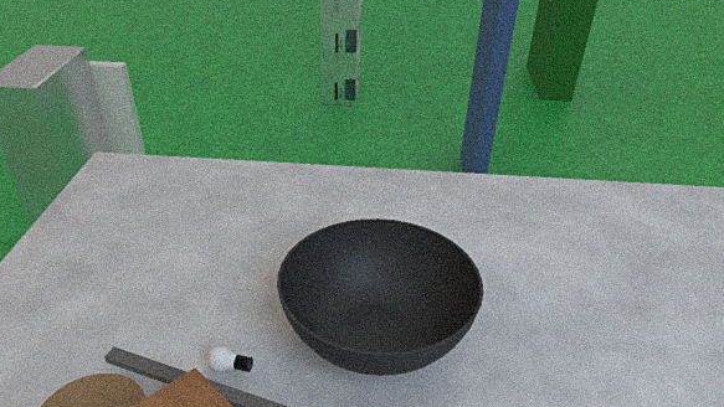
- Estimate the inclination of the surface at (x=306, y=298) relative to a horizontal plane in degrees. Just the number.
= 53
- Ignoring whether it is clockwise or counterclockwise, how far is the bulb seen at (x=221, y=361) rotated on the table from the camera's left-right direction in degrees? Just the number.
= 11
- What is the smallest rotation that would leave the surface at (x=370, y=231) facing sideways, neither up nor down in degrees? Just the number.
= 12
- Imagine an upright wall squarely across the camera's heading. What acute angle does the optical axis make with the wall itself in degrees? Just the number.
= 56
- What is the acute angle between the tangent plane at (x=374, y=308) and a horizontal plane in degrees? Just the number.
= 2
